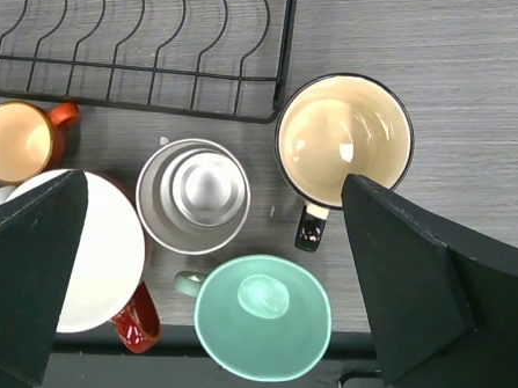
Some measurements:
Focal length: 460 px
width of the teal mug? (in metres)

~0.093m

